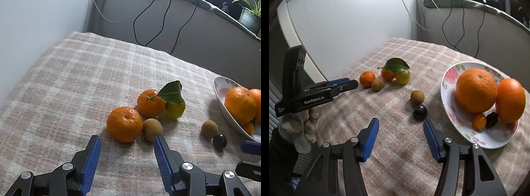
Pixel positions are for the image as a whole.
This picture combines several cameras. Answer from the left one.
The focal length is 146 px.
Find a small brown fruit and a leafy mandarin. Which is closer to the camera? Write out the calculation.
Small brown fruit: pixel (152, 130), depth ~ 16.0 cm
Leafy mandarin: pixel (150, 103), depth ~ 18.0 cm
Comparison: 16.0 < 18.0
Answer: small brown fruit
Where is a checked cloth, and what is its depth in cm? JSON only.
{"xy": [74, 76], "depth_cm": 21.2}
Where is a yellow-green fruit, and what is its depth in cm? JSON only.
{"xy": [174, 109], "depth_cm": 19.2}
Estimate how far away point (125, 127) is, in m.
0.143
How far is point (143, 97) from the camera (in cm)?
18.5
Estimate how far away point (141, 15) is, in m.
0.504
